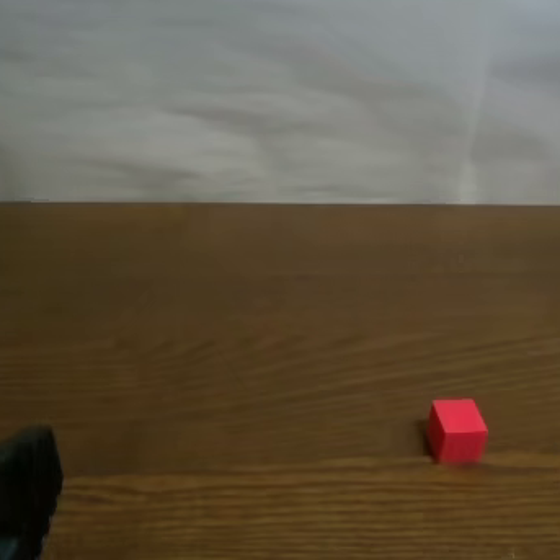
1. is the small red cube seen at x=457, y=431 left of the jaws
no
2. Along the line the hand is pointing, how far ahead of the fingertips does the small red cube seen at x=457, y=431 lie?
approx. 16.3 cm
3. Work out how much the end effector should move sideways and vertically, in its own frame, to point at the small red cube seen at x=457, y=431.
7.6 cm right, 14.5 cm down
